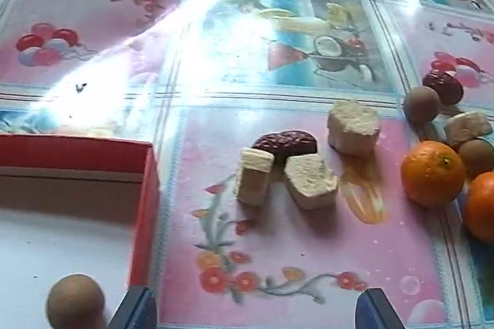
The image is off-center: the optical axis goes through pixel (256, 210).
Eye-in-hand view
### Determine the vector, in cm, from the camera's origin to the pale sugarcane chunk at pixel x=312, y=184, with components along x right, y down, z forward.
2.7, -0.7, 18.6

